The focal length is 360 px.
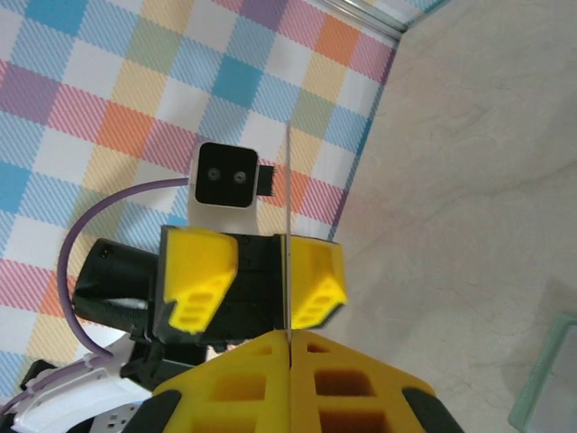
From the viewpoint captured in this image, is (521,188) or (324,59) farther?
(324,59)

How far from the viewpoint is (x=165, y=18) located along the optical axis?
70.4 centimetres

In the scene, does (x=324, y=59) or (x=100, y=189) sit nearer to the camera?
(x=100, y=189)

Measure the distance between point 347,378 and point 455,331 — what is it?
37.2 cm

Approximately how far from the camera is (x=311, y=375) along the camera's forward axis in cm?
6.8

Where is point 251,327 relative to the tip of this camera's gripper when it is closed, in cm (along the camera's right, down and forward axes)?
(-2.2, 3.3, 12.7)

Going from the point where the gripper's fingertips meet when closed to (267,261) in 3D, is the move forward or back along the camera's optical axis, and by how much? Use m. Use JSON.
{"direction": "forward", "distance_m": 0.144}

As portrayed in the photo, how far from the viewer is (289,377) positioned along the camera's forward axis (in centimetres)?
6.7

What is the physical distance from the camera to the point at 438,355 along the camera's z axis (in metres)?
0.40

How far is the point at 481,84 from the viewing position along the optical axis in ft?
1.56

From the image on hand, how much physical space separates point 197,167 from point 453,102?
444 millimetres

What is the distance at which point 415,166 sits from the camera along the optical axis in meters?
0.56

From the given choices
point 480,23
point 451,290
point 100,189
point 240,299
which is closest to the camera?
point 240,299

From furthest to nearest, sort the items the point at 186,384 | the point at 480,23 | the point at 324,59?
the point at 324,59
the point at 480,23
the point at 186,384

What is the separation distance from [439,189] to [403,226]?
0.259 feet

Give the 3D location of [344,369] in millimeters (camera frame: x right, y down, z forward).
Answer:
(12, 30, 71)

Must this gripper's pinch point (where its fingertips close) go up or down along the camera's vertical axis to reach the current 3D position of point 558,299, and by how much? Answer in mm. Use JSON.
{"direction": "down", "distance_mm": 34}

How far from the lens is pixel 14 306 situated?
0.67m

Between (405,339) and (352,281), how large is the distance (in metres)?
0.18

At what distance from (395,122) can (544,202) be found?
36.9 centimetres

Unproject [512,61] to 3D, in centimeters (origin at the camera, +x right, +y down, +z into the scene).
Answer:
(28.5, -19.5, 43.8)

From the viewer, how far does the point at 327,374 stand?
71mm

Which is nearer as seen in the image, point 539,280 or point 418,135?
point 539,280

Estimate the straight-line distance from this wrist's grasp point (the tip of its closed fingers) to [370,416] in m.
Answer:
0.04

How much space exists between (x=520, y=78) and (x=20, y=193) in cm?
81.9

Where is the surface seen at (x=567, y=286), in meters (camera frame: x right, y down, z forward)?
(0.239, 0.058, 0.296)

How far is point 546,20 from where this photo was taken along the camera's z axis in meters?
0.41
